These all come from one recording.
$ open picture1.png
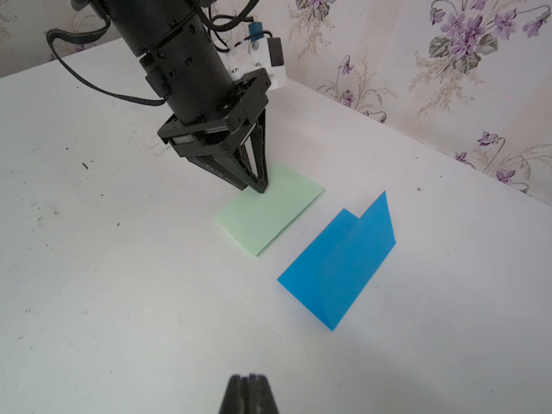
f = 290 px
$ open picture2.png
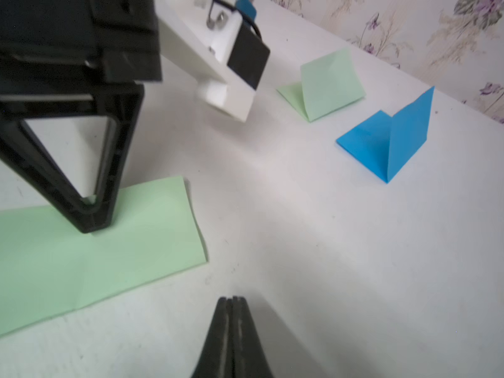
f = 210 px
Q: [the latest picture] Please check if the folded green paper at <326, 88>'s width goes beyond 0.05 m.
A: yes
